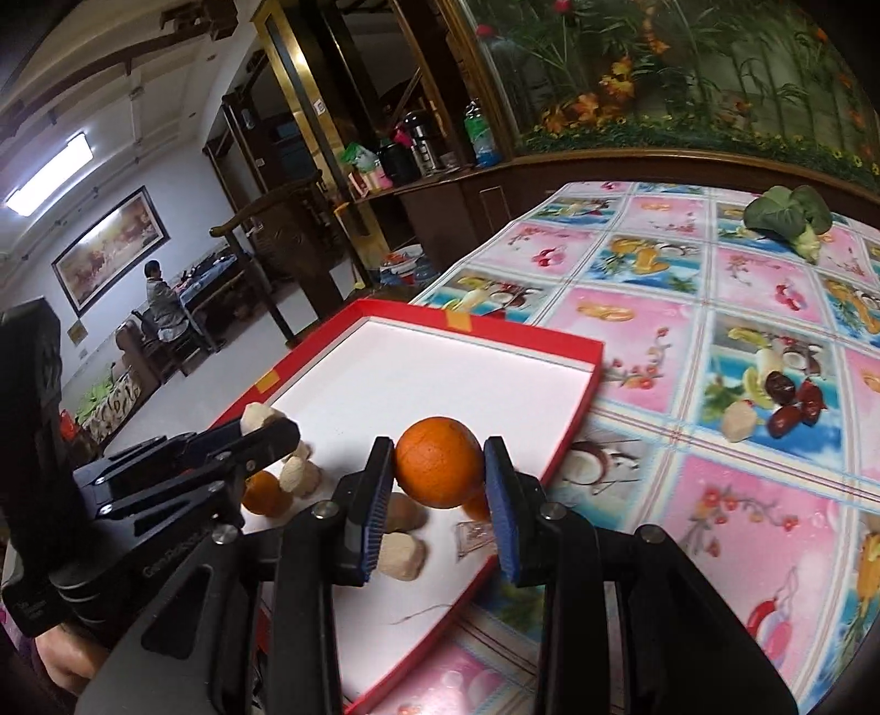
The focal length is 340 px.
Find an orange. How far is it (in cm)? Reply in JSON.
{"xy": [438, 455], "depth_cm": 10.9}
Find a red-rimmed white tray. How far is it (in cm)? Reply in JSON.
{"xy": [383, 366], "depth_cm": 29.4}
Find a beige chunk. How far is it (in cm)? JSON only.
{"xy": [401, 554], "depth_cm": 14.7}
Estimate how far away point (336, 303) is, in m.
1.194
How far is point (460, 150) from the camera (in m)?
1.356
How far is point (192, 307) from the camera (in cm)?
280.4
